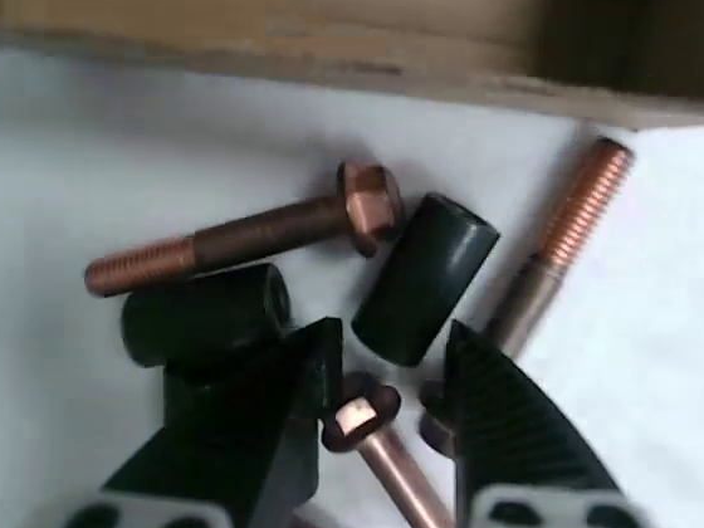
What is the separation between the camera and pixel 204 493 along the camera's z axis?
83 mm

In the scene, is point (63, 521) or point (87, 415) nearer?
point (63, 521)

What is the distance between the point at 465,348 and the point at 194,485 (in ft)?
0.203

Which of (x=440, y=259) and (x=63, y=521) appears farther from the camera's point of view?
(x=440, y=259)

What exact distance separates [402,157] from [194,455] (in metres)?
0.075

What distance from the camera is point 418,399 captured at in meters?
0.145

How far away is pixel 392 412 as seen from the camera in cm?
13.2

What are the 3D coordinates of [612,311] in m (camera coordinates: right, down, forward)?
(0.060, 0.011, 0.129)

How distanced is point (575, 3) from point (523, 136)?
0.029m

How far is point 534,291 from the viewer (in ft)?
0.419

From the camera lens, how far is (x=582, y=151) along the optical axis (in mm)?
126

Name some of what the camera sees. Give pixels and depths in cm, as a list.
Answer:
- copper bolts (234, 239): 13.5 cm
- threaded copper bolt (363, 418): 13.1 cm
- smooth black cylindrical sleeve (423, 277): 12.2 cm
- cardboard box (267, 8): 12.6 cm

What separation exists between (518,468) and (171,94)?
0.106 metres

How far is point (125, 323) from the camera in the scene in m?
0.137

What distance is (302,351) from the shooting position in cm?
12.1

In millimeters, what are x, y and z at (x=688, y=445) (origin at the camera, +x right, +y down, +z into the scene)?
(82, 44, 136)

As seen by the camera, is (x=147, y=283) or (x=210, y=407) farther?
(x=147, y=283)

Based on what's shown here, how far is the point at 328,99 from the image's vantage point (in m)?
0.128
